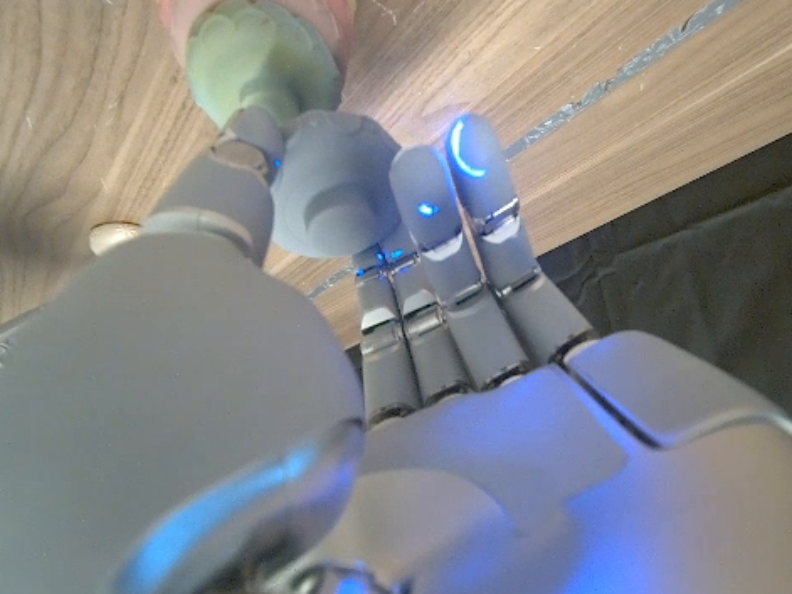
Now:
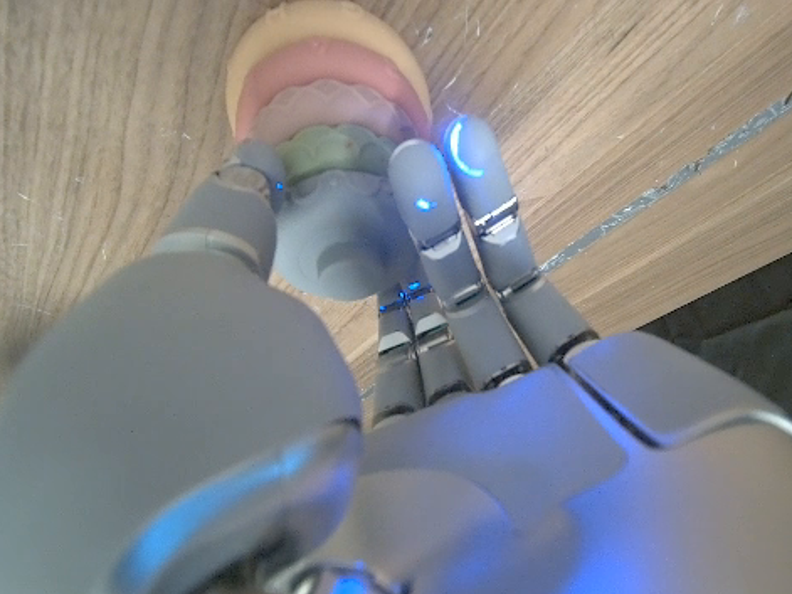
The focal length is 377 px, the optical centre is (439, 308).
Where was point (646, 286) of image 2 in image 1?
[570, 202]
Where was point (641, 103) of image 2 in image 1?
[554, 16]
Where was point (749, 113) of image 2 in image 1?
[651, 37]
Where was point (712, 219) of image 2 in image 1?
[624, 140]
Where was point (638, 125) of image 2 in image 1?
[552, 38]
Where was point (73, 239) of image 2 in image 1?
out of view
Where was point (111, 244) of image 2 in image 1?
[37, 112]
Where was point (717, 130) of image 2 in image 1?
[623, 51]
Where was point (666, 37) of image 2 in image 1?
out of view
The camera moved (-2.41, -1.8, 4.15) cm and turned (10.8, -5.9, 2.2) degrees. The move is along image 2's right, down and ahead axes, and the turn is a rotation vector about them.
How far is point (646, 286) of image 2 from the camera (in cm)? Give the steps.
Match in image 1: (570, 202)
Lens distortion: small, but non-square pixels can throw off triangulation
Depth ≈ 42.0 cm
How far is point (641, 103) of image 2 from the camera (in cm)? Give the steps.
Match in image 1: (554, 16)
Lens distortion: small, but non-square pixels can throw off triangulation
Depth ≈ 21.9 cm
